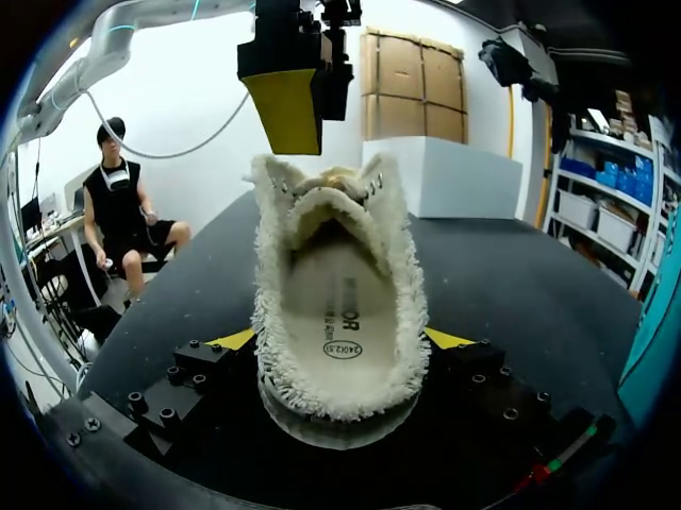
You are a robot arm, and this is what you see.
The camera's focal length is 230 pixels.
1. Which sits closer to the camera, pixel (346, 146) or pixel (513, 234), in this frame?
pixel (513, 234)
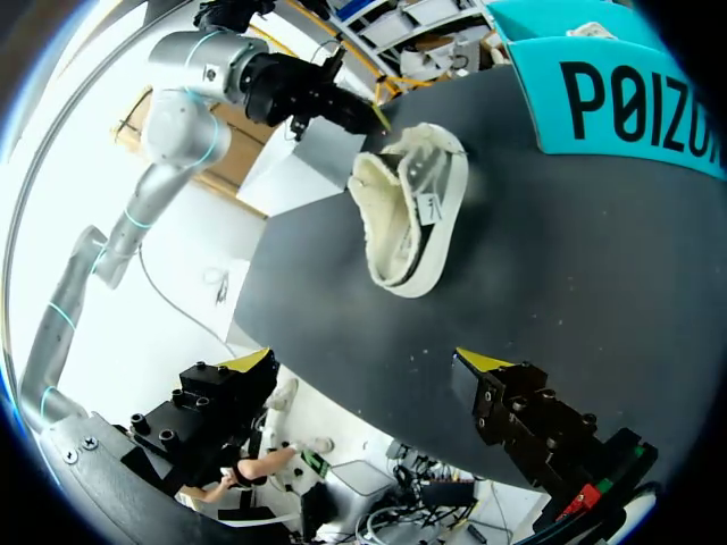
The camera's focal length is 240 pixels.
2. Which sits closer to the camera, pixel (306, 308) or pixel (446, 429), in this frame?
pixel (446, 429)
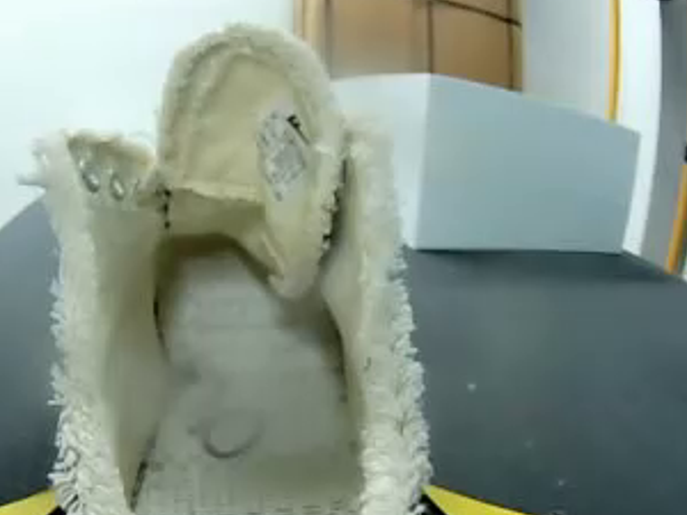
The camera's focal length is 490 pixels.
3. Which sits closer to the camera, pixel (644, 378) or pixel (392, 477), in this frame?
pixel (392, 477)
